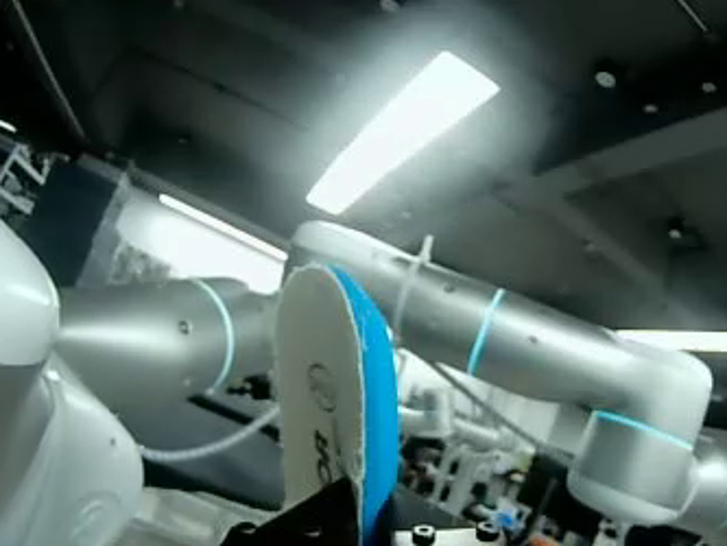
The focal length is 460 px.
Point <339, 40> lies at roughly 8.0 ft from the camera.
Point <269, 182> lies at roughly 14.0 ft from the camera.
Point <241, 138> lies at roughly 12.3 ft from the camera.
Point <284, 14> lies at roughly 7.8 ft from the camera.
